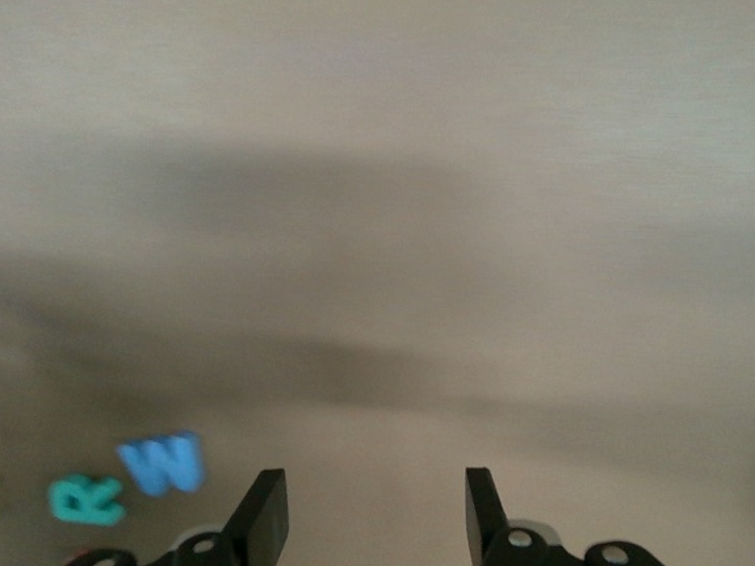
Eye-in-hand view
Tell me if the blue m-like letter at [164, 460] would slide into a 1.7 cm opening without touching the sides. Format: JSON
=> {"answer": false}
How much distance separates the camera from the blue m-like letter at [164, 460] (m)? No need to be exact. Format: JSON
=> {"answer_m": 0.26}
